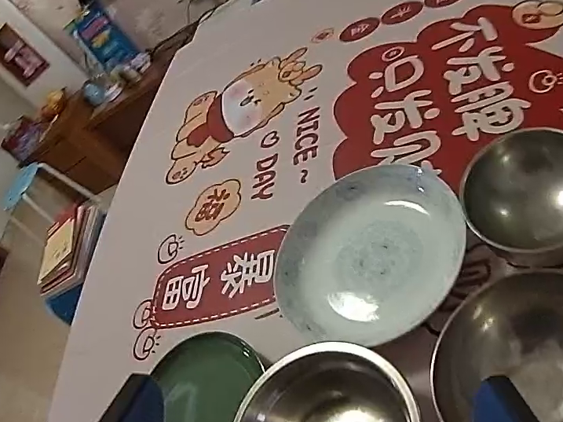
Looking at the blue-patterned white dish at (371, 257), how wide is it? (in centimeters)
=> Best guess: 17.2 centimeters.
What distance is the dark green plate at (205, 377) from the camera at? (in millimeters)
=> 438 millimeters.
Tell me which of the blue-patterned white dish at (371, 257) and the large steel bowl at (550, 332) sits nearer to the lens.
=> The large steel bowl is closer.
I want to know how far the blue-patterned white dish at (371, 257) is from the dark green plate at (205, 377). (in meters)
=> 0.193 meters
